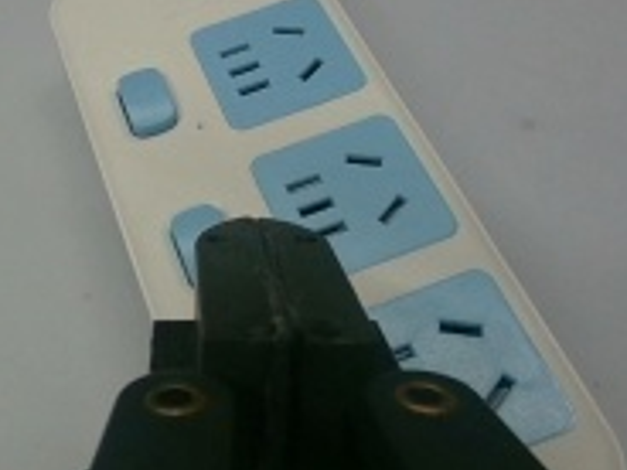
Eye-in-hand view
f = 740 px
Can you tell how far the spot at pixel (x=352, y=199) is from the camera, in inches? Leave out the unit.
6.4

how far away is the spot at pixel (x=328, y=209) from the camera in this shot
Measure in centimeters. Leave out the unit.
16.0

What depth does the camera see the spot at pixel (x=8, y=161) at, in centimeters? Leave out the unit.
20.1

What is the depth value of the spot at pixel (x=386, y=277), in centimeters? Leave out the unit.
15.3

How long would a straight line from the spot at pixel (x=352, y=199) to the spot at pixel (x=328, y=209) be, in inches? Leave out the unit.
0.2

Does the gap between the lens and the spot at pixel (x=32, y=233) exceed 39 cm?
no

